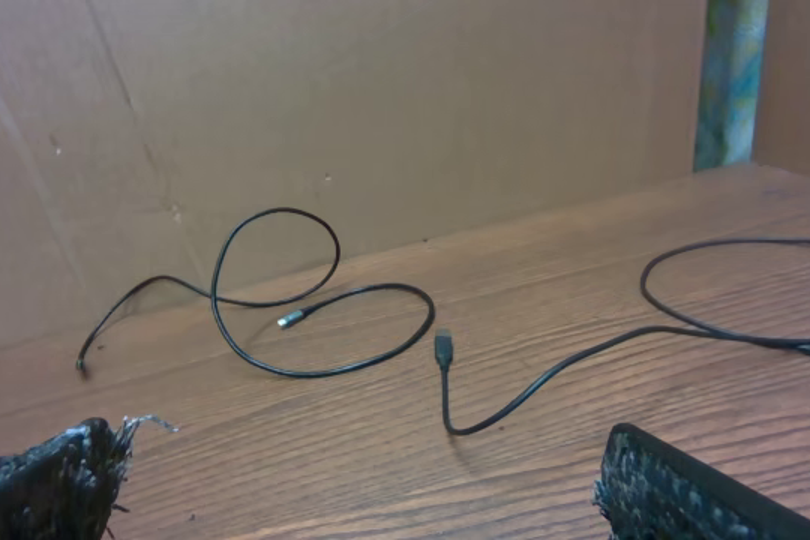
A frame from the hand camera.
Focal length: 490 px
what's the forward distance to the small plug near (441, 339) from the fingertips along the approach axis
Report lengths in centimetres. 29.1
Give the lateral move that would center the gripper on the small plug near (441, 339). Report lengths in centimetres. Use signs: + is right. 6.2
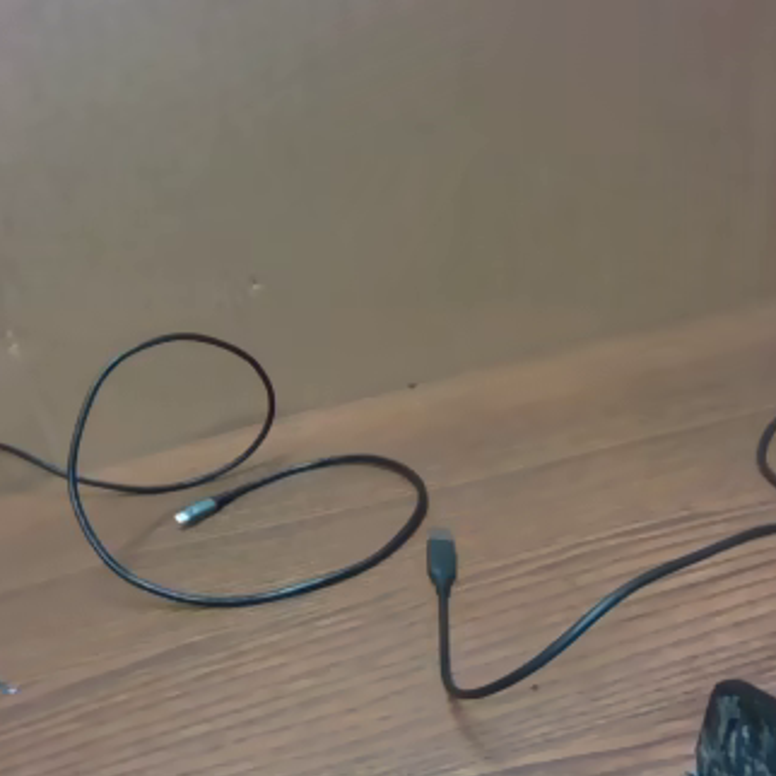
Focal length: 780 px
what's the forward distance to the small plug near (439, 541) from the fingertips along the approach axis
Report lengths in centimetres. 29.4
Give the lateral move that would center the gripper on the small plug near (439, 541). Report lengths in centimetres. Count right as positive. 6.2
